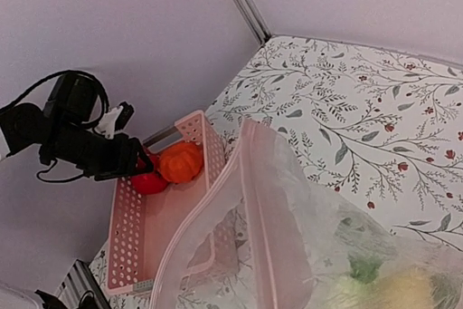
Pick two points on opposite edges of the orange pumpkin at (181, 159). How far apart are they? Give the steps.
Physical size ≈ 7.4 cm
Endpoints: (181, 142), (181, 182)
Size in pixels = 182 - 142 = 40 px
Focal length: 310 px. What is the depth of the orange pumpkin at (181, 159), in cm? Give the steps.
Distance from the camera = focal length × physical size / size in pixels = 310 × 7.4 / 40 = 57.4 cm
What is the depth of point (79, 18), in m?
0.450
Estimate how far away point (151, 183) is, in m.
0.557
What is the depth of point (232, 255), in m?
0.420
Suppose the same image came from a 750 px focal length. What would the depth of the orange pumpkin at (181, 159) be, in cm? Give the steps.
Distance from the camera = focal length × physical size / size in pixels = 750 × 7.4 / 40 = 138.8 cm
